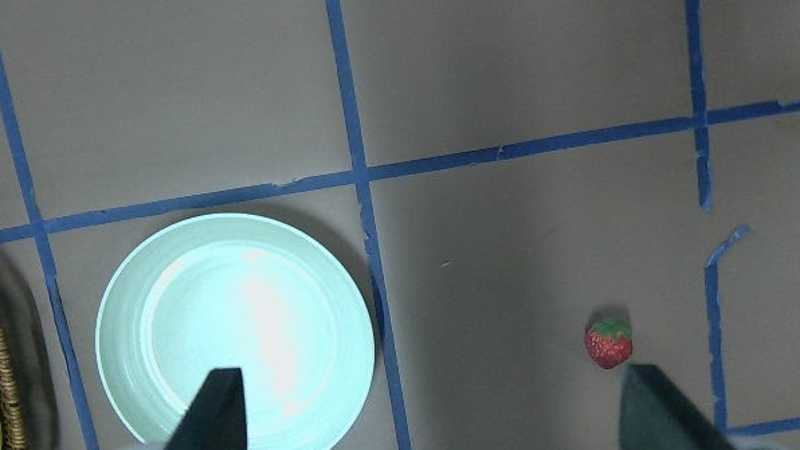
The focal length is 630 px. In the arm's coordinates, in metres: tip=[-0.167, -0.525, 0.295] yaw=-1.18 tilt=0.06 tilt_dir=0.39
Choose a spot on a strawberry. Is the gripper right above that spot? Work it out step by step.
Strawberry: pixel (607, 337)
Going straight down, the gripper lands at: (412, 226)
Offset right in the picture ≈ 0.135 m
Offset up in the picture ≈ -0.077 m
Picture right, in the arm's axes = (cos(yaw), sin(yaw)) = (cos(-1.18), sin(-1.18)) = (0.381, -0.925)
Picture up, in the arm's axes = (-sin(yaw), cos(yaw)) = (0.925, 0.381)
Move = offset right · picture right + offset up · picture up = 0.135 · (0.381, -0.925) + (-0.077) · (0.925, 0.381) = (-0.020, -0.154) m
New position = tip + move = (-0.167, -0.525) + (-0.020, -0.154) = (-0.187, -0.679) m
Distance to move = √((-0.020)² + (-0.154)²) = 0.155 m
Lined up (within 0.02 m)? 0.155 ≥ 0.02, so no
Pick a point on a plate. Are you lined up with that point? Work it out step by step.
Plate: pixel (222, 290)
Going straight down, the gripper lands at: (412, 226)
Offset right in the picture ≈ -0.138 m
Offset up in the picture ≈ -0.044 m
Picture right, in the arm's axes = (cos(yaw), sin(yaw)) = (cos(-1.18), sin(-1.18)) = (0.381, -0.925)
Picture up, in the arm's axes = (-sin(yaw), cos(yaw)) = (0.925, 0.381)
Move = offset right · picture right + offset up · picture up = -0.138 · (0.381, -0.925) + (-0.044) · (0.925, 0.381) = (-0.093, 0.111) m
New position = tip + move = (-0.167, -0.525) + (-0.093, 0.111) = (-0.260, -0.414) m
Distance to move = √((-0.093)² + 0.111²) = 0.145 m
Lined up (within 0.02 m)? 0.145 ≥ 0.02, so no
